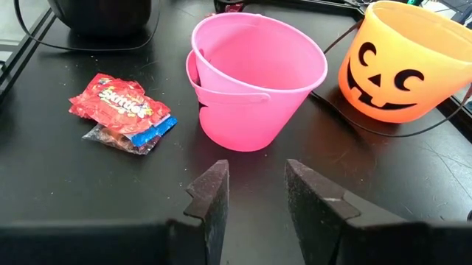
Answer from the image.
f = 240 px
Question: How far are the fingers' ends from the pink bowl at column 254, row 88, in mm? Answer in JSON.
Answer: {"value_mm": 108}

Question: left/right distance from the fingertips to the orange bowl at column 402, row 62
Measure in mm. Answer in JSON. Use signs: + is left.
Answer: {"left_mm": -202}

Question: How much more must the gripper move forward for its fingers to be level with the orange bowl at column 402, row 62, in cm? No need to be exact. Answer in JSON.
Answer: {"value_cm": 22}

